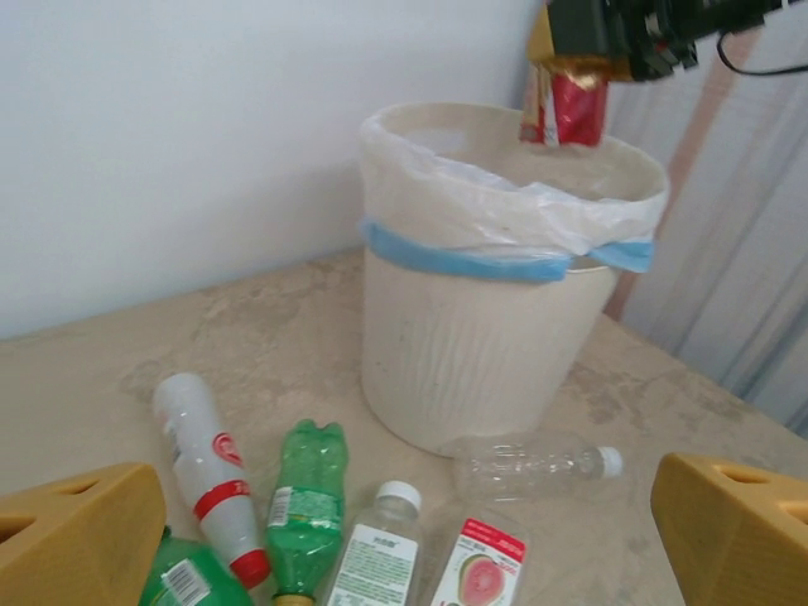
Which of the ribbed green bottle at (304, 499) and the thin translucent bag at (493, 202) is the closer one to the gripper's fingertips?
The thin translucent bag.
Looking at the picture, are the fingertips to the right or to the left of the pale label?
Right.
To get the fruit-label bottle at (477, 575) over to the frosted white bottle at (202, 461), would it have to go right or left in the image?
Left.
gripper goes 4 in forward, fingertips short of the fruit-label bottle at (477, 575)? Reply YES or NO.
YES.
